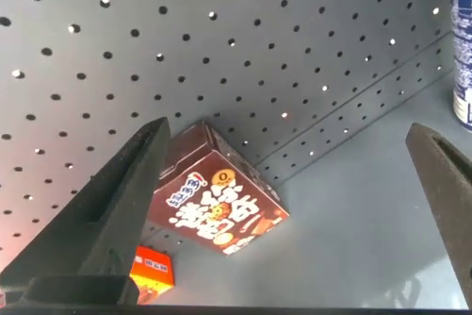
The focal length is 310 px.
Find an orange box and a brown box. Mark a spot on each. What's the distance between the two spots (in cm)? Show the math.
Orange box: at (152, 273), depth ≈ 35.1 cm
Brown box: at (217, 203), depth ≈ 28.7 cm
Gap in the image plane ≈ 12.7 cm
Depth gap = 35.1 − 28.7 = 6.4 cm
Distance = √(gap in the image plane² + depth gap²) = √(12.7² + 6.4²) = 14.2 cm
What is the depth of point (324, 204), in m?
0.342
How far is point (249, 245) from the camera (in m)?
0.356
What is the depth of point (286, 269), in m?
0.322
